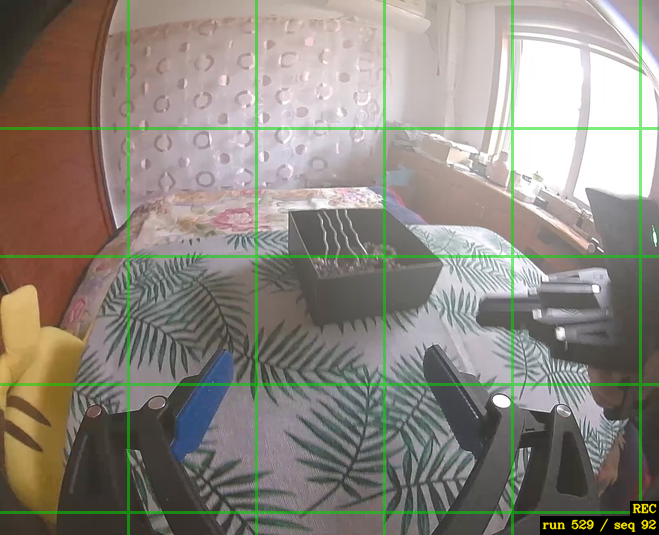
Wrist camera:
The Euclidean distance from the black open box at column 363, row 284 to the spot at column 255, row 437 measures 14 centimeters.
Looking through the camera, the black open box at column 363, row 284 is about 21 centimeters away.
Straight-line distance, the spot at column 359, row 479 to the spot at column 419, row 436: 5 centimeters.
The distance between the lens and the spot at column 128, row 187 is 149 centimeters.
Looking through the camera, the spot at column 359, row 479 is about 12 centimeters away.
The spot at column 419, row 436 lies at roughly 15 centimeters from the camera.
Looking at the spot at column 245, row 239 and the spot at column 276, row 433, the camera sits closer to the spot at column 276, row 433.
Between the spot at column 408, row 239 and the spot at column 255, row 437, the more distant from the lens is the spot at column 408, row 239.
